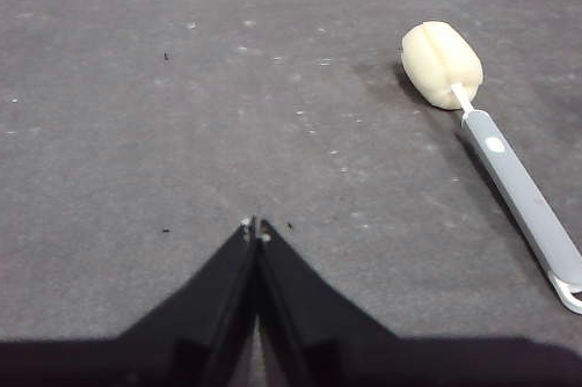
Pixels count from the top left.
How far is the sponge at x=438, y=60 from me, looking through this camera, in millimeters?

412 millimeters

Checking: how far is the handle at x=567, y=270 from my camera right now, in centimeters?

27.0 centimeters

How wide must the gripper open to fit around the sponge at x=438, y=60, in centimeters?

5.1 centimeters

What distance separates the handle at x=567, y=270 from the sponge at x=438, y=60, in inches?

7.5 inches

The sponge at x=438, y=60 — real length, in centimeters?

7.7 centimeters

